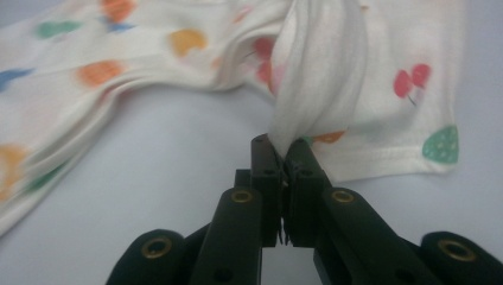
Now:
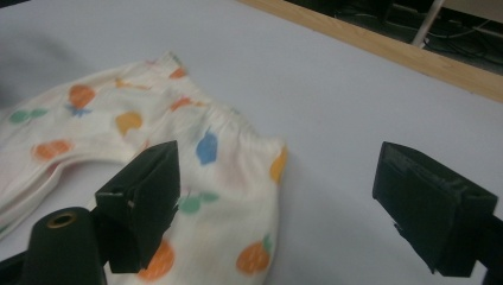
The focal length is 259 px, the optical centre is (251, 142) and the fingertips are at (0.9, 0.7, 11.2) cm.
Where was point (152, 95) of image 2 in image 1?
[213, 6]
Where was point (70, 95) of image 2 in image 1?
[104, 4]
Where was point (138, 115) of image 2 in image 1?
[198, 33]
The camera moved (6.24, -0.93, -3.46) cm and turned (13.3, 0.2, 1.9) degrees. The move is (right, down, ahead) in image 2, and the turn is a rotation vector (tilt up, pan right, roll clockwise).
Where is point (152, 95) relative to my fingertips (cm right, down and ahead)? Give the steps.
Match in image 1: (213, 6)
Lens distortion: small
With the camera's turn undone = (213, 6) rotated by (-13.3, -0.2, -1.9) degrees = (212, 77)
Parallax in x = 212 - 152 = 60 px
Pixels from centre = 212 - 251 = -39 px
Depth = (focal length * move right - pixels from centre * move ahead) / parallax = (259 * 6.24 - (-39) * (-3.46)) / 60 = (1616.16 - 134.94) / 60 = 1481.22 / 60 = 24.7 cm
Right of the camera = (x - centre x) * depth / focal length = (152 - 251) * 24.7 / 259 = -9.4 cm
Down from the camera = (y - centre y) * depth / focal length = (95 - 142) * 24.7 / 259 = -4.5 cm
Offset = (right, down, depth) - fingertips = (-9.4, -4.5, 24.7) - (0.9, 0.7, 11.2) = (-10.3, -5.2, 13.5) cm
Between the fingers? no
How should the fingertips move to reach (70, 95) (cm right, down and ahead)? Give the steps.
Match in image 1: (104, 4)
Lens distortion: small
With the camera's turn undone = (104, 4) rotated by (-13.3, -0.2, -1.9) degrees = (112, 78)
Parallax in x = 112 - 70 = 42 px
Pixels from centre = 112 - 251 = -139 px
Depth = (focal length * move right - pixels from centre * move ahead) / parallax = (259 * 6.24 - (-139) * (-3.46)) / 42 = (1616.16 - 480.94) / 42 = 1135.22 / 42 = 27.0 cm
Right of the camera ~ -19.0 cm
Down from the camera ~ -4.9 cm
Offset = (right, down, depth) - fingertips = (-19.0, -4.9, 27.0) - (0.9, 0.7, 11.2) = (-19.9, -5.6, 15.8) cm
Between the fingers? no
